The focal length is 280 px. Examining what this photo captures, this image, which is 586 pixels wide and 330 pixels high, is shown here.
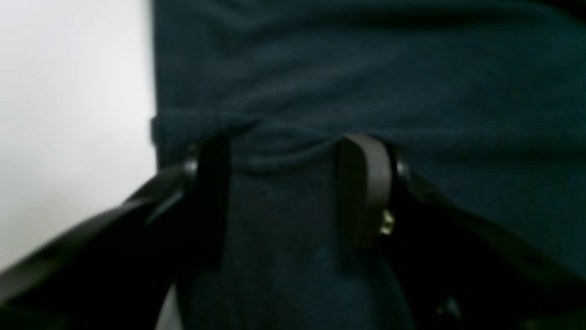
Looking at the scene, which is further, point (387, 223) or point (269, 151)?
point (269, 151)

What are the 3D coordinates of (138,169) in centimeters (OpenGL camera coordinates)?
(-6.4, -0.2, -11.1)

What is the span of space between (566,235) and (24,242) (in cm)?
22.6

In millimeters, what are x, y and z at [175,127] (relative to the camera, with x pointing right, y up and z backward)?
(-47, 15, -110)

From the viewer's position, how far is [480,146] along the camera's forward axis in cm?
12.4

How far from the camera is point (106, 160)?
111mm

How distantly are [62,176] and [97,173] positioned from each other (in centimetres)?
1.4

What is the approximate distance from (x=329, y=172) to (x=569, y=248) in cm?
11.0

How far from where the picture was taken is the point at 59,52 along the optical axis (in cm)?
11.9

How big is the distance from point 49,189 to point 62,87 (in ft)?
0.143

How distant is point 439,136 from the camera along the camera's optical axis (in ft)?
0.403

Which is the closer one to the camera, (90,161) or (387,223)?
(387,223)

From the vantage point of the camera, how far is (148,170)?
0.112m

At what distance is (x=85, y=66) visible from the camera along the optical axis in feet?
0.387

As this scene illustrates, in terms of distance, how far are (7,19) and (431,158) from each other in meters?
0.201

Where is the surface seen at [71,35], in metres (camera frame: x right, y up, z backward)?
(-0.099, 0.058, -0.120)

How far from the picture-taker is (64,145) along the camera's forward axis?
0.111 metres

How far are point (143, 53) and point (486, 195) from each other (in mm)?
165

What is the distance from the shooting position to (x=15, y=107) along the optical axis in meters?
0.114

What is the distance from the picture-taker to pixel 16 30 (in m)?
0.120
